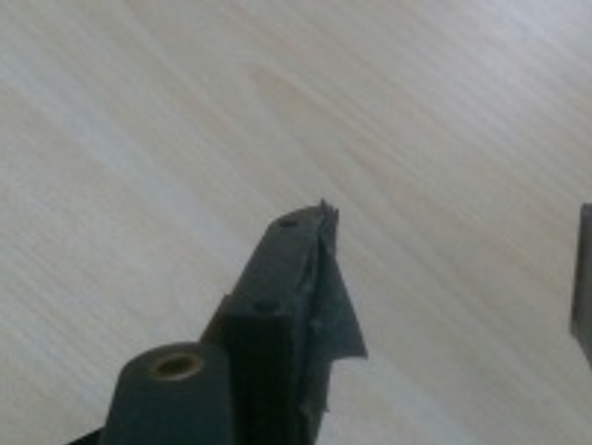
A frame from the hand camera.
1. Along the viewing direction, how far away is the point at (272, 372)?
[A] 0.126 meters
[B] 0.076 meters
B
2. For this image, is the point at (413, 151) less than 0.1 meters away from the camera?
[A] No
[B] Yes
A
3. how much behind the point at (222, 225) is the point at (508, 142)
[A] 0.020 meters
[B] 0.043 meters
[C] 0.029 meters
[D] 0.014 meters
B
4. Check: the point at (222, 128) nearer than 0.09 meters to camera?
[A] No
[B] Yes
A
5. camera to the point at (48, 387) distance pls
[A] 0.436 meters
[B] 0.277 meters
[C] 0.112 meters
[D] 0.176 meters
D
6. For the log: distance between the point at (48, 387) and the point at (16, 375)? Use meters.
0.008 meters
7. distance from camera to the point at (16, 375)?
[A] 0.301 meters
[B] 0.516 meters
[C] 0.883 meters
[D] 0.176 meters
D
